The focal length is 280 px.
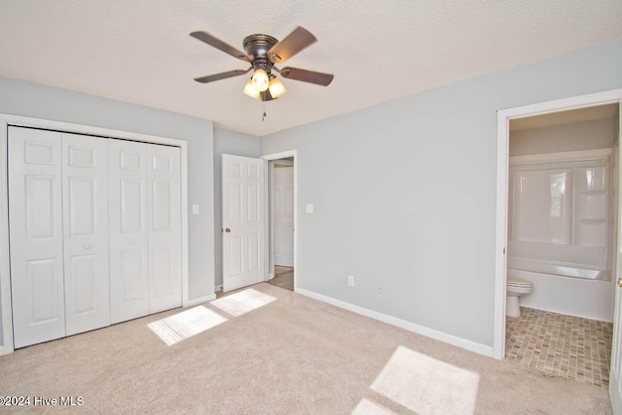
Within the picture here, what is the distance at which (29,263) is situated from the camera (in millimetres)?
2489

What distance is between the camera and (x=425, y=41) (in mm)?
1865

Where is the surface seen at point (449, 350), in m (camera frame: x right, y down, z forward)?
(1.23, 1.27, 2.45)

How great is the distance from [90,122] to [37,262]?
55.6 inches

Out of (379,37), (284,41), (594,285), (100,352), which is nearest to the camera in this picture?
(284,41)

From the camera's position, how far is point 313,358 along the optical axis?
2.31m

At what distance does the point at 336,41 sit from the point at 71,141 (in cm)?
267

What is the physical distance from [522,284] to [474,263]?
1.31 m

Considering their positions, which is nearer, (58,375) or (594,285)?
(58,375)

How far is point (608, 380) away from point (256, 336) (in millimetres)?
2797

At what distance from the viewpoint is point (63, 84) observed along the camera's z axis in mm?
2545

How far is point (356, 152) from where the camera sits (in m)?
3.28

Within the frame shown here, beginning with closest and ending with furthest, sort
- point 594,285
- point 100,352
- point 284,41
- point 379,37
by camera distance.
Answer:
point 284,41 < point 379,37 < point 100,352 < point 594,285

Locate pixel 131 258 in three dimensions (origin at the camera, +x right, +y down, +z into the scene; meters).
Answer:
(-1.99, 0.57, 3.06)

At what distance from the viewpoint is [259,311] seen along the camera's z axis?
10.8 ft

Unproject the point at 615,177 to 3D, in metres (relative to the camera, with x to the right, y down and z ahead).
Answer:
(3.56, -0.35, 3.24)

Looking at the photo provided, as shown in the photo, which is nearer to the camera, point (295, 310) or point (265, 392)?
point (265, 392)

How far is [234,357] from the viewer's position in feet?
7.63

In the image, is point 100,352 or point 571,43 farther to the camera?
point 100,352

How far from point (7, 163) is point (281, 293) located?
124 inches

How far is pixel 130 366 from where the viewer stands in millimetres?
2196

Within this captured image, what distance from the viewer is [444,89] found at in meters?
2.59

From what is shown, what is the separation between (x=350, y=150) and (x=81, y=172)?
2.84 meters
